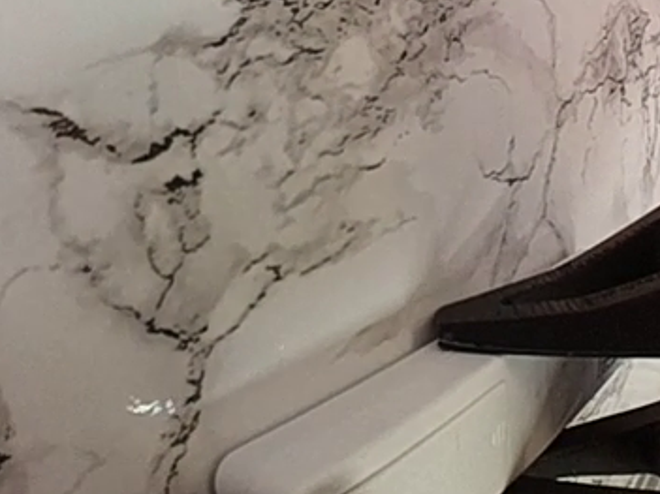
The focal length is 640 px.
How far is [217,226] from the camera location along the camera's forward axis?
0.328 ft

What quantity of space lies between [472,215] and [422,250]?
0.022m

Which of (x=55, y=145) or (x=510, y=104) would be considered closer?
(x=55, y=145)

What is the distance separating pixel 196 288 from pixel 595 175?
0.543 ft

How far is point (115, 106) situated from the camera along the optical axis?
0.086 metres

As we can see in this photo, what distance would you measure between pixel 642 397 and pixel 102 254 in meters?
0.276

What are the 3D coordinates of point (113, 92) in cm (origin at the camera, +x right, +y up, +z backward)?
(-3.1, 2.2, -8.5)

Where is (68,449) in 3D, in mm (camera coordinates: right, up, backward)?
(-37, -30, -83)

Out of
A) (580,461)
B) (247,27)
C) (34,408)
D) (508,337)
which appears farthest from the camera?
(580,461)

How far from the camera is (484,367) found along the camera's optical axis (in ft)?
0.407

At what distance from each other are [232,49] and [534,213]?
0.364ft

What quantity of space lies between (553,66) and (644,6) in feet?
0.404

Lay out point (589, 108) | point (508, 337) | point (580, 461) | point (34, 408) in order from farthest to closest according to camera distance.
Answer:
point (589, 108) → point (580, 461) → point (508, 337) → point (34, 408)

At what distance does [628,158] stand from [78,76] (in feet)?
0.743

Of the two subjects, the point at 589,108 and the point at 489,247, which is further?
the point at 589,108

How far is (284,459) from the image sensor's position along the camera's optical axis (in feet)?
0.323

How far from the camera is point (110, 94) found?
0.279 feet

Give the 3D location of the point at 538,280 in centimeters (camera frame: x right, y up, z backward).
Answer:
(4.8, -0.8, -14.2)

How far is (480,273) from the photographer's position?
15.8cm

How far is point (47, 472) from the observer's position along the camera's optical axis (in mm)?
81

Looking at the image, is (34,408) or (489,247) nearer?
(34,408)

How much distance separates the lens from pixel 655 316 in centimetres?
10.8

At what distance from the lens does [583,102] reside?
0.668ft
